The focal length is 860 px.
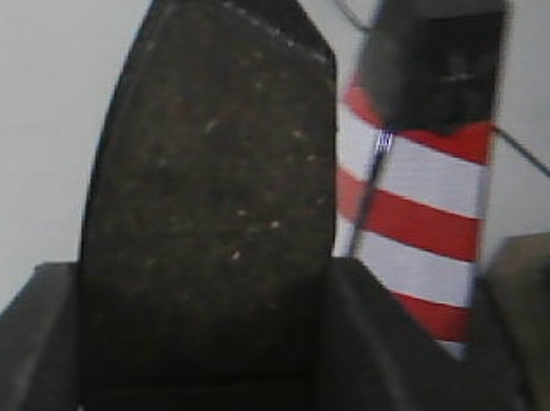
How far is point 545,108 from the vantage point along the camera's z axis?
162.0cm

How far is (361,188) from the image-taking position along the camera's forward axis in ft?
2.988

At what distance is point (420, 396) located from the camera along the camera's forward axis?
9.5 cm

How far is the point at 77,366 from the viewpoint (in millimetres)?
123

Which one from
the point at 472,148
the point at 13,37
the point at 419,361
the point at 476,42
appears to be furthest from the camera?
the point at 13,37

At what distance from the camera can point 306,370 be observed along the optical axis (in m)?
0.133

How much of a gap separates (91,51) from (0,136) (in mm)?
272

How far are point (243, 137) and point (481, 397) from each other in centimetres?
5.1

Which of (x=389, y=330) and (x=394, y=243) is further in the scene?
(x=394, y=243)

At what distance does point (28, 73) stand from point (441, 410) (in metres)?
1.616

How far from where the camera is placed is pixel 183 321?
12.8 centimetres

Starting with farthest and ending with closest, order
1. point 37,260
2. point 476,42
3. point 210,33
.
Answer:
point 37,260
point 476,42
point 210,33

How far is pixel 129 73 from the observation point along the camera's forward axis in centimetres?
13.9

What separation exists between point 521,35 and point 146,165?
1.742 meters

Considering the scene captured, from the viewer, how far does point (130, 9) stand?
1750mm

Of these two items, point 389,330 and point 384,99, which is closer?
point 389,330

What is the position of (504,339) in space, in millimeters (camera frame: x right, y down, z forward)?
(312, 180, 1245)

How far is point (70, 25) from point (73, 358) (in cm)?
168.1

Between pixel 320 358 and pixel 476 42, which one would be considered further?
pixel 476 42

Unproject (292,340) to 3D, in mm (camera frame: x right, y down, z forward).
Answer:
(2, 20, 131)

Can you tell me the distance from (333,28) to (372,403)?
5.551 ft

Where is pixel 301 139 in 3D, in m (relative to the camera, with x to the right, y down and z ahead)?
(0.004, -0.010, 0.130)

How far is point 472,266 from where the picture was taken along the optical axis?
1016mm
